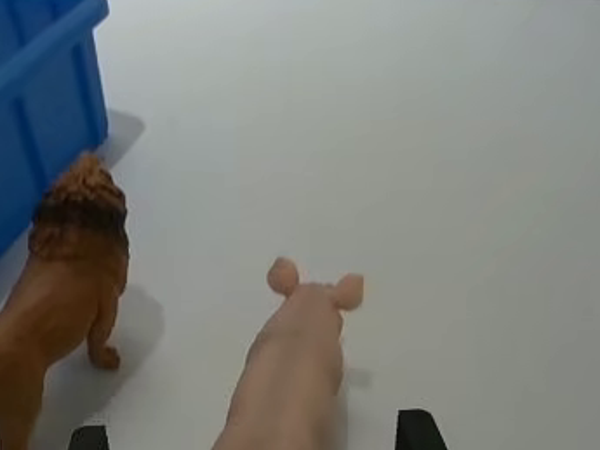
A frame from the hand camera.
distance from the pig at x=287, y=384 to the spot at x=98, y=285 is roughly 6.9cm
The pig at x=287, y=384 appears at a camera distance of 19.0cm.
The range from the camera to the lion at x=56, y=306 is 20.1cm.
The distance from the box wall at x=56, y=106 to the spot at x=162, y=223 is 7.0cm.
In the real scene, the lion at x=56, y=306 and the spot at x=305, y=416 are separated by 8.1cm, point to point.
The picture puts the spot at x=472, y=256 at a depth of 29.4cm.
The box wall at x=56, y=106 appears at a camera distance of 29.7cm.
